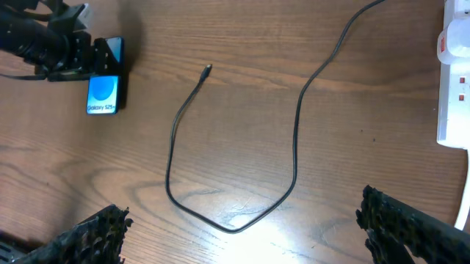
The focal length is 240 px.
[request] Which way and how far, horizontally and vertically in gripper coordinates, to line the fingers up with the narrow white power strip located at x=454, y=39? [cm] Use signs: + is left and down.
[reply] -25.6, -5.4
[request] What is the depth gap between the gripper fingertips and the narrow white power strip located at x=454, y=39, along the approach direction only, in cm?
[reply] 22.5
